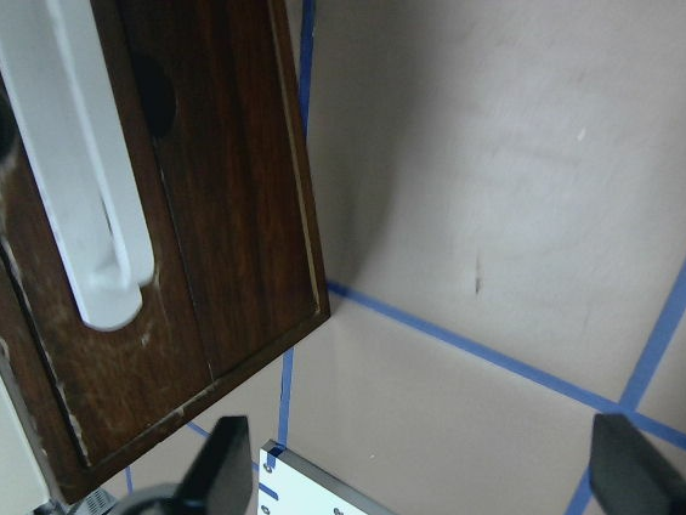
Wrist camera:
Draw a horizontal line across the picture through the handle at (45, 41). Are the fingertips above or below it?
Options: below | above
below
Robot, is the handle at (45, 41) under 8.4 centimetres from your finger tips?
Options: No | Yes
No
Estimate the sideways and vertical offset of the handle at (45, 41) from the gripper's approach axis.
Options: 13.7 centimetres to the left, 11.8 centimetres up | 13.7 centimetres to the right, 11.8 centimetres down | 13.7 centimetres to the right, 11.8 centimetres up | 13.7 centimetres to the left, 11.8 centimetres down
13.7 centimetres to the left, 11.8 centimetres up
